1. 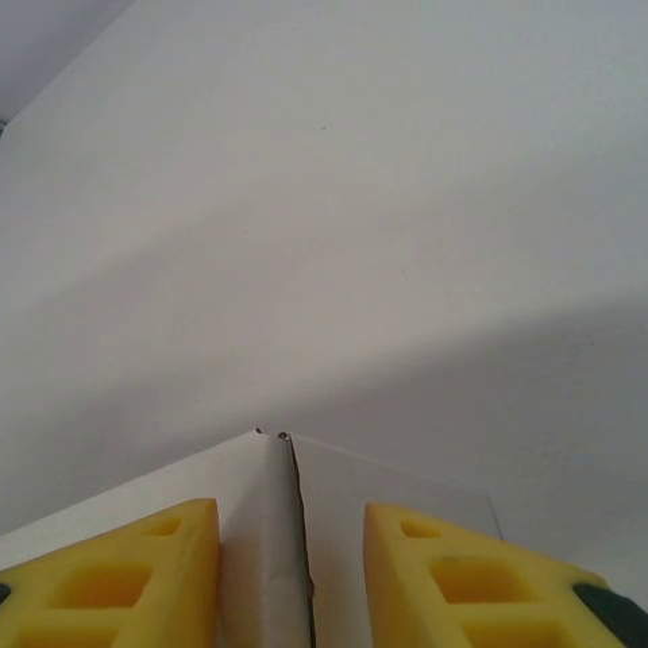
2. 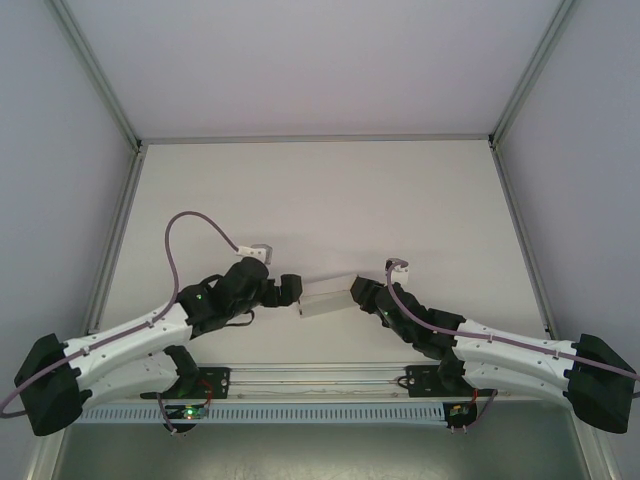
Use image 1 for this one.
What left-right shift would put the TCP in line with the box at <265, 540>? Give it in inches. left by 0.2
